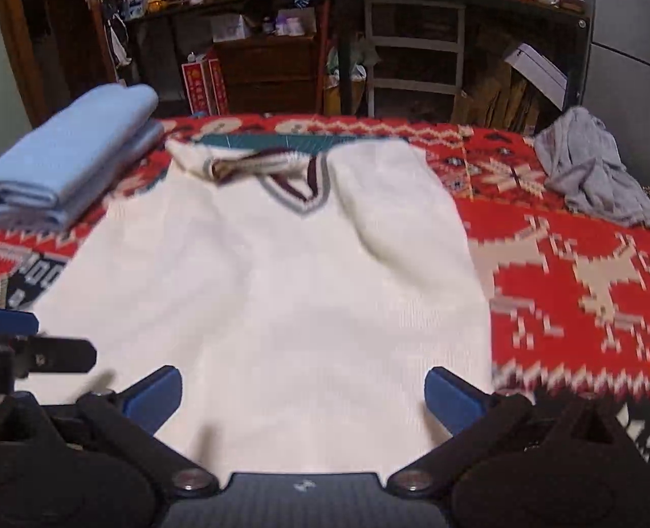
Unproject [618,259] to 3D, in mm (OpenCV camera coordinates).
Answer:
(286, -8, 285)

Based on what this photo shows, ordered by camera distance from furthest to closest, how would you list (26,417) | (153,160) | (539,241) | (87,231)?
(153,160), (87,231), (539,241), (26,417)

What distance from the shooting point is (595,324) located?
0.23 meters

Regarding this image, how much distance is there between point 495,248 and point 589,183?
176 mm

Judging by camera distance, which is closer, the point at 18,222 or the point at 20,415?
the point at 20,415

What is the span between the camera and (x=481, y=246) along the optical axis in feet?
1.01

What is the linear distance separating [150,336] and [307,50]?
60.32 inches

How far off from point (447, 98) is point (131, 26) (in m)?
1.66

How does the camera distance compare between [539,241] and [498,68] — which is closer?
[539,241]

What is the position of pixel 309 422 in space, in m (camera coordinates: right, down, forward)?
(-0.007, 0.081, 0.182)

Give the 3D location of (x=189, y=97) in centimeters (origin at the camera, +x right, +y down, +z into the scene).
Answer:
(-72.6, -91.7, 183.6)

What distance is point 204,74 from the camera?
1.72 metres

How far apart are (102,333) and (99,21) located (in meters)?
1.91

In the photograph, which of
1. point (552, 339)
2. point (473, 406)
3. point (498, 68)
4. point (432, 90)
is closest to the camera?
point (473, 406)

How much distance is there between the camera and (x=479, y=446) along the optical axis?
2.56 inches

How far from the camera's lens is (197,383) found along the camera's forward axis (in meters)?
0.20

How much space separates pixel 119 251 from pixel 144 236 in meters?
0.03

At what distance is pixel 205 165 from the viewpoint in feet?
1.29

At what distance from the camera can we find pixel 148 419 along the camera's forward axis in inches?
3.76

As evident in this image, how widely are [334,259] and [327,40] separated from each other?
4.652 ft

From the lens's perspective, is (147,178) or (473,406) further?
(147,178)

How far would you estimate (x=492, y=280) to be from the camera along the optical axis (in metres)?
0.28

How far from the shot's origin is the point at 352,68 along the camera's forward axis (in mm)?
1381
